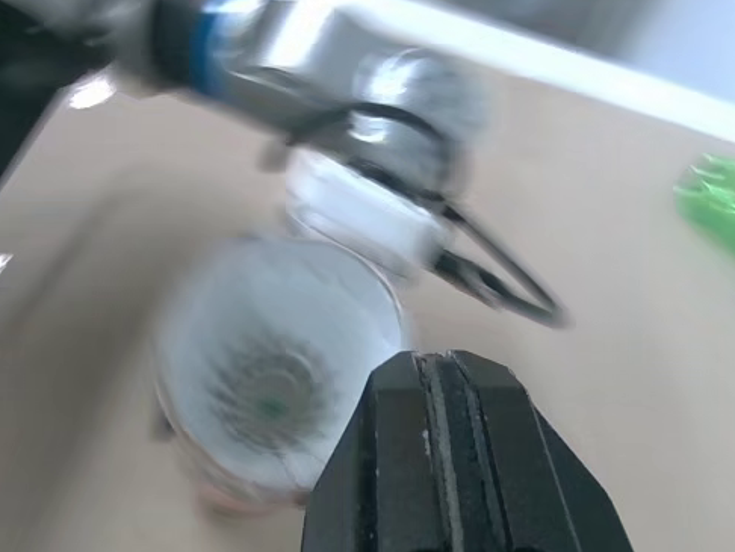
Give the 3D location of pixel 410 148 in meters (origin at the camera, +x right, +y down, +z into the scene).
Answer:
(0.017, -0.051, 0.243)

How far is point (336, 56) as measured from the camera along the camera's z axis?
25.6cm

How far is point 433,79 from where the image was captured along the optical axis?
255mm

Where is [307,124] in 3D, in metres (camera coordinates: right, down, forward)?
(-0.026, -0.065, 0.260)

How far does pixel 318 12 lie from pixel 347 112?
0.05 metres

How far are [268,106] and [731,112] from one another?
70.4 centimetres

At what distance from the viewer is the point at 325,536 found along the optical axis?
2.40 inches

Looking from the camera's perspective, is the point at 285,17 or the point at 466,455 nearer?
the point at 466,455

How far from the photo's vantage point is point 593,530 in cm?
6.0

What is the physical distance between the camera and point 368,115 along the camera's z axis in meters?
0.25

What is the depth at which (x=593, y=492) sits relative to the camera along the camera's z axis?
0.211ft

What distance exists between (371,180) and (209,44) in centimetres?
10.1

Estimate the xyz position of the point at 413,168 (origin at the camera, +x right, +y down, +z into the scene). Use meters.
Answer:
(0.019, -0.043, 0.242)

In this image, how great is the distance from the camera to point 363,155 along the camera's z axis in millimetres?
244

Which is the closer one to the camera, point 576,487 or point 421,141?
point 576,487

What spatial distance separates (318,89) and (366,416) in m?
0.20

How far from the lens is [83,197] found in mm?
349

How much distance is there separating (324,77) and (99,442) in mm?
188

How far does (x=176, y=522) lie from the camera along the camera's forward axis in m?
0.25

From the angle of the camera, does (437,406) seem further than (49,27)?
No

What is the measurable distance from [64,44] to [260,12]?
9.2 centimetres
